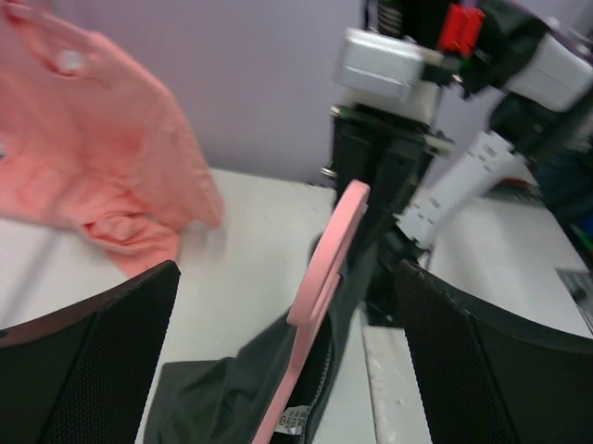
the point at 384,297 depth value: 0.645 meters
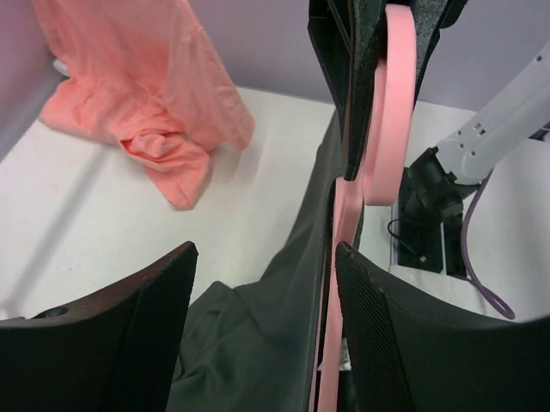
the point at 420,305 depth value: 0.077 meters
